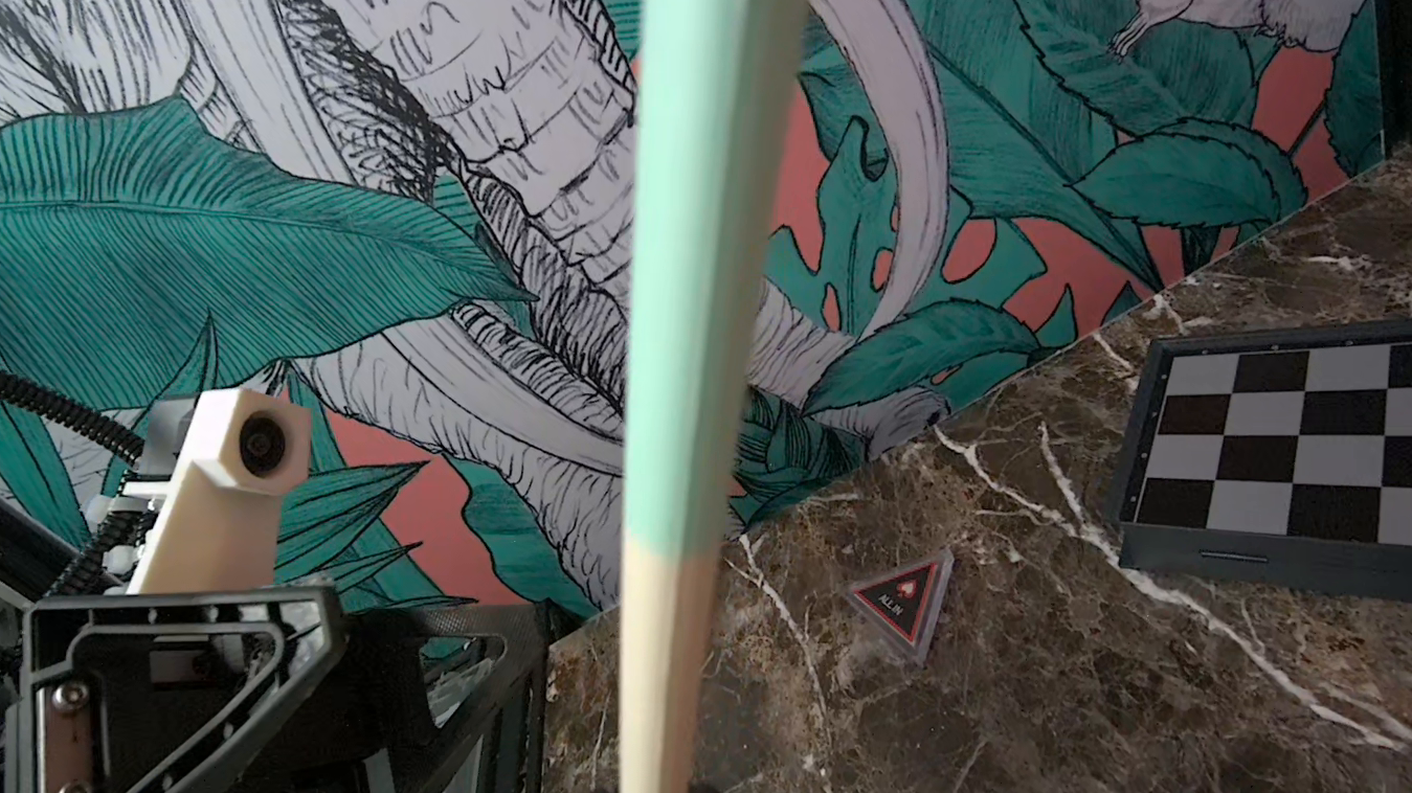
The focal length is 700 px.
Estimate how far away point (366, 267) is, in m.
0.48
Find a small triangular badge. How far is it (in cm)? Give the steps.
Location: (897, 597)
Opposite edges: (881, 628), (952, 557)
Apparent size = √((952 - 881)² + (628 - 557)²) = 100 px
Physical size ≈ 5.8 cm
Distance = focal length · physical size / apparent size = 700 · 5.8 / 100 = 40.6 cm
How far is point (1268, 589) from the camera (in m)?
0.32
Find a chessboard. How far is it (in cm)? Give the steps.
Location: (1344, 458)
Opposite edges: (1336, 590), (1360, 326)
Apparent size = √((1360 - 1336)² + (590 - 326)²) = 265 px
Physical size ≈ 12.7 cm
Distance = focal length · physical size / apparent size = 700 · 12.7 / 265 = 33.5 cm
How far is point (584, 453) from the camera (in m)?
0.57
